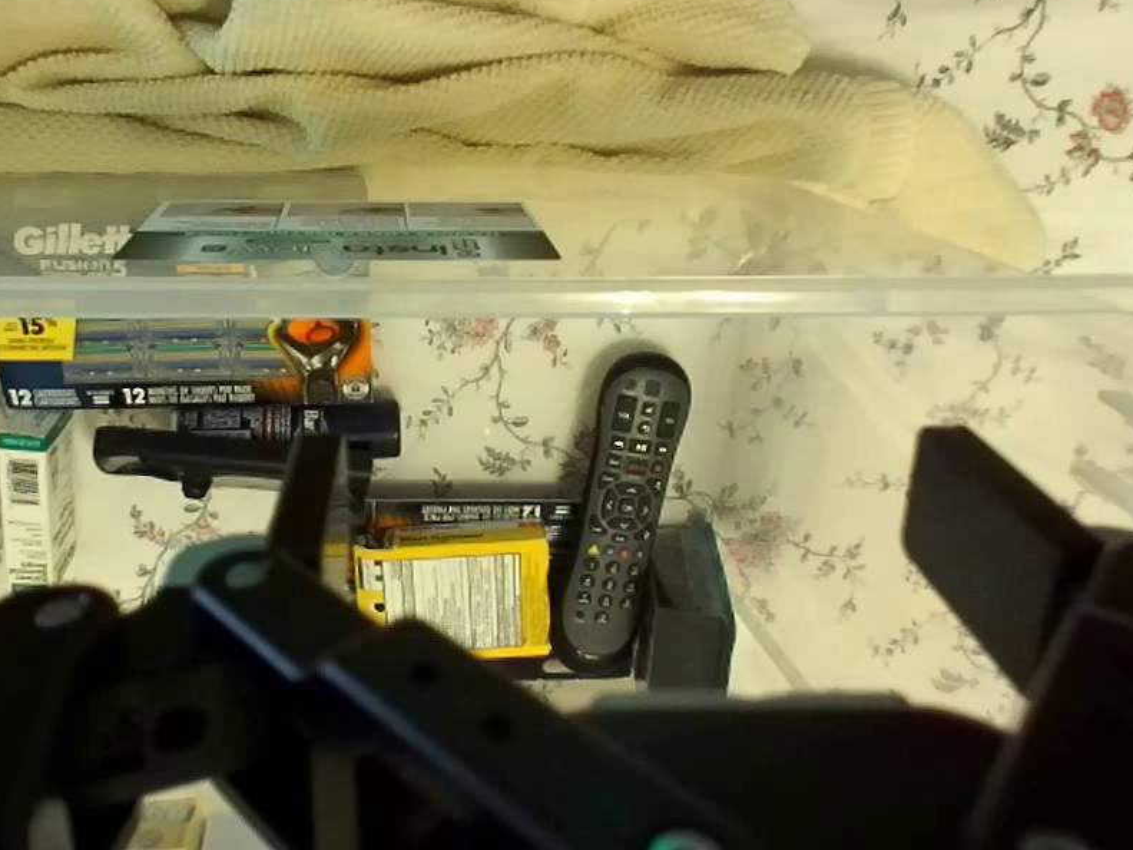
The black remote at <625, 505> is approximately 4 cm in width.
Between the black box at <689, 622> and the Gillette pack at <178, 361>, the distance is 31 cm.
The distance from the camera to the yellow box at <464, 592> is 60 cm.
A straight line from the black remote at <625, 505> to the yellow box at <464, 592> would be 10 cm long.
The estimated length of the black remote at <625, 505> is 19 cm.
